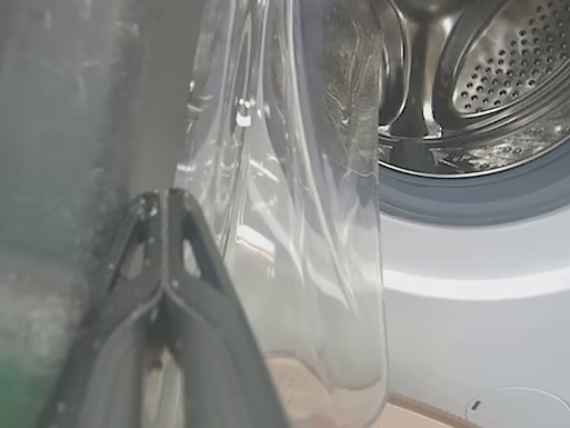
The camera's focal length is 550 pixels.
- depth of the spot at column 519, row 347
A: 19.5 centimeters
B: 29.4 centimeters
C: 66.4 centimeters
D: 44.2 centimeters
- C
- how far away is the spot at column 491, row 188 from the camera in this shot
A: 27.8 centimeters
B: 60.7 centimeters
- B
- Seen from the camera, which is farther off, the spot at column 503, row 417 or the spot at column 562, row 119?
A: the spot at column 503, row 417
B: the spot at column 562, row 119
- A
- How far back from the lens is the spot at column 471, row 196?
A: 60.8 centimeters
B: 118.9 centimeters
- A
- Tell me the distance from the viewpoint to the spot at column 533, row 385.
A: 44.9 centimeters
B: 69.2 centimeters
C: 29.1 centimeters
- B
